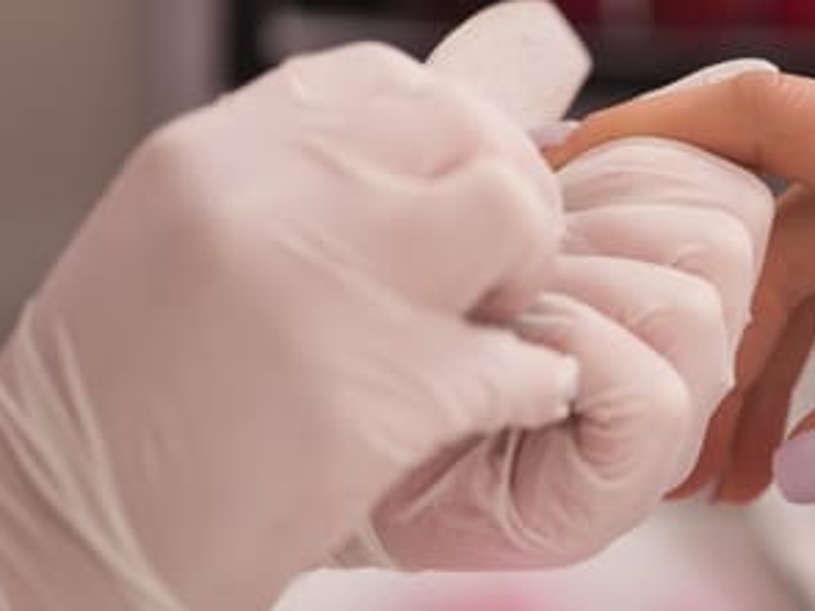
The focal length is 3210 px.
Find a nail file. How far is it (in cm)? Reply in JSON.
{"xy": [518, 59], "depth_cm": 55.5}
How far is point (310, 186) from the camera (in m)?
0.476
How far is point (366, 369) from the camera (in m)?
0.476
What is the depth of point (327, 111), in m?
0.486
